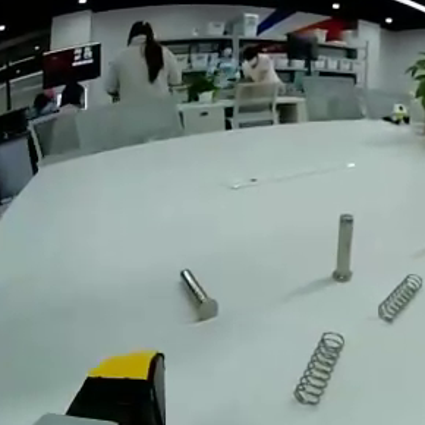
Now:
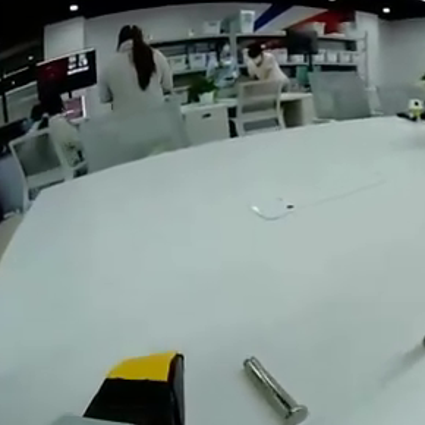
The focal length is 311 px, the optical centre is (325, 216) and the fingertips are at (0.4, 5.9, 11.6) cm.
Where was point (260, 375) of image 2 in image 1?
[190, 282]
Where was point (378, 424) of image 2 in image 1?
[276, 326]
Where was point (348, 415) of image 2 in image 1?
[253, 317]
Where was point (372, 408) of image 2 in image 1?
[275, 314]
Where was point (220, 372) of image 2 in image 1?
[164, 285]
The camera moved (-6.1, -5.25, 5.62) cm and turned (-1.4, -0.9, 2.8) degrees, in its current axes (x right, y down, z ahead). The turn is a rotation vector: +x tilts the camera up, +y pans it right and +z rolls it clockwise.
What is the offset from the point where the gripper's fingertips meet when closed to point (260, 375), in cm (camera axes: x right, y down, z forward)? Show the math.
Same point in image 1: (190, 282)
Lens distortion: too large to triangulate
Depth by eye ≈ 18.4 cm
Right of the camera ≈ -4.3 cm
Down from the camera ≈ 10.6 cm
From the fingertips = (right, down, depth) − fingertips = (-4.3, 10.6, 18.4) − (0.4, 5.9, 11.6) = (-4.7, 4.7, 6.8) cm
If I closed now, would that point be between the fingertips? no
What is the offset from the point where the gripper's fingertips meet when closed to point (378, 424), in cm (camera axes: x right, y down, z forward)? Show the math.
Same point in image 1: (276, 326)
Lens distortion: too large to triangulate
Depth by eye ≈ 15.9 cm
Right of the camera ≈ 3.3 cm
Down from the camera ≈ 12.8 cm
From the fingertips = (right, down, depth) − fingertips = (3.3, 12.8, 15.9) − (0.4, 5.9, 11.6) = (2.9, 6.9, 4.3) cm
If I closed now, would that point be between the fingertips? no
